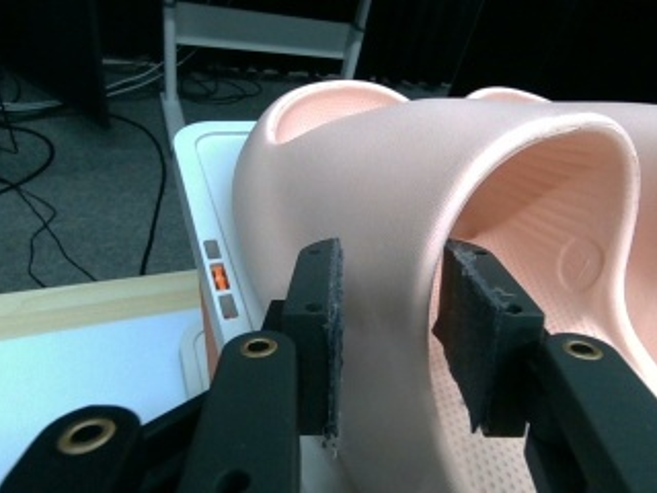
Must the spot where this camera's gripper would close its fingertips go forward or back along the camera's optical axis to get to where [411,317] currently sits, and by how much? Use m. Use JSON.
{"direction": "back", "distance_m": 0.034}

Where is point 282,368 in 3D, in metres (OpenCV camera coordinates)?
(-0.006, 0.017, 0.063)

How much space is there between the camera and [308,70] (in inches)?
89.34

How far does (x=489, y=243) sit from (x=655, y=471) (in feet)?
0.41

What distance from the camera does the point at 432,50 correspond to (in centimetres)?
237.6

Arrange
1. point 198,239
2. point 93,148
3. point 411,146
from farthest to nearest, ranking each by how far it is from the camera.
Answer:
point 93,148, point 198,239, point 411,146

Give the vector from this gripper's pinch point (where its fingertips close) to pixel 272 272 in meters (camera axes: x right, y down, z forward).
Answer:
(-0.032, 0.000, 0.019)

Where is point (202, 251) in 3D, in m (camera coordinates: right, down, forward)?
(-0.044, 0.002, 0.157)

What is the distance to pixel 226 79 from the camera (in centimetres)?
210.8

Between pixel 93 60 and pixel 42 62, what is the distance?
280 millimetres

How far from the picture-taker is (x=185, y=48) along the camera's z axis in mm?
1910

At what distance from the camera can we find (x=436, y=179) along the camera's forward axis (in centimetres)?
8.1

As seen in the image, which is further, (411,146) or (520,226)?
(520,226)

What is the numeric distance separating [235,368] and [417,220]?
0.132 feet

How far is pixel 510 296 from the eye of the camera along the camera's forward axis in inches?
2.97

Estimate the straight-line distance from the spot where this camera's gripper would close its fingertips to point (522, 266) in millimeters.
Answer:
65

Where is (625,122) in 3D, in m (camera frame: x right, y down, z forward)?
(0.101, -0.042, 0.146)

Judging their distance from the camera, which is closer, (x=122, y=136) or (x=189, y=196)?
(x=189, y=196)

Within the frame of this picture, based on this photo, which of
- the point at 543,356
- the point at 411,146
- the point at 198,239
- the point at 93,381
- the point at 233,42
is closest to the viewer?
the point at 543,356

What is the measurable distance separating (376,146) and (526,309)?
0.157 feet

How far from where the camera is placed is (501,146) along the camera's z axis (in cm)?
8.0

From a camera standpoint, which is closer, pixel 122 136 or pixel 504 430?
pixel 504 430

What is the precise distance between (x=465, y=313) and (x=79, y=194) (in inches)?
60.13

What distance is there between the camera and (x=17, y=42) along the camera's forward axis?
57.43 inches

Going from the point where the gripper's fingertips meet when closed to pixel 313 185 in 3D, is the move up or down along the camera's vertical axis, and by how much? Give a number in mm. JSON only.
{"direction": "up", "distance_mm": 23}

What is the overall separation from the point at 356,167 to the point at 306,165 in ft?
0.09

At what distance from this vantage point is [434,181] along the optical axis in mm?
82
